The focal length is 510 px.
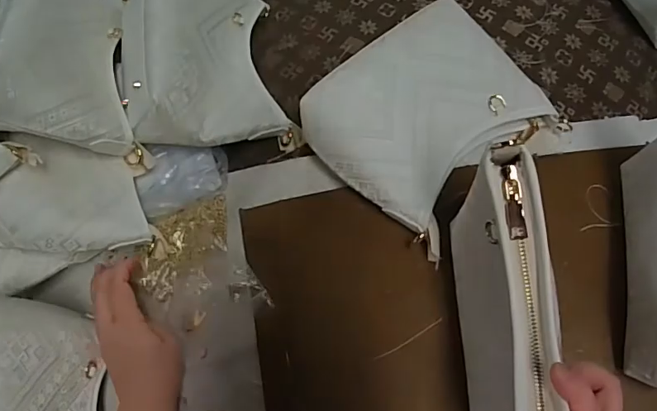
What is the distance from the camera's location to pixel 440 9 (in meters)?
0.472

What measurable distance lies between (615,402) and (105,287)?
0.403 m

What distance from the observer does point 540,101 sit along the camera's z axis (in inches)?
17.95

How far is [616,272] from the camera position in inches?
16.07

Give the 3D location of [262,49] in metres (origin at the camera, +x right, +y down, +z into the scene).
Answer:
(-0.072, -0.188, 0.584)

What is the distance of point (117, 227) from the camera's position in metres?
0.439

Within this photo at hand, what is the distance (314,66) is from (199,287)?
273mm

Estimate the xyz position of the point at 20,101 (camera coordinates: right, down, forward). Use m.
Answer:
(-0.233, -0.094, 0.340)

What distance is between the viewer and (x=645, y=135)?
45.2 centimetres

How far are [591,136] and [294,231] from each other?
0.319m

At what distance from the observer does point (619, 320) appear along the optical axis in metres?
0.392

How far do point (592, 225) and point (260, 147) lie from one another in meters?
0.336

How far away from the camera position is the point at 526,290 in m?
0.303

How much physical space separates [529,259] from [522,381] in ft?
0.252

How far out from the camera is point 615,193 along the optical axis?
0.430 metres

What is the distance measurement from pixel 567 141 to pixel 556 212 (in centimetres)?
8.2

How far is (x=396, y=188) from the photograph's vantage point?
0.436 metres

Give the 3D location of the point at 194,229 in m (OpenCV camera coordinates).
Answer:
(-0.129, 0.022, 0.483)
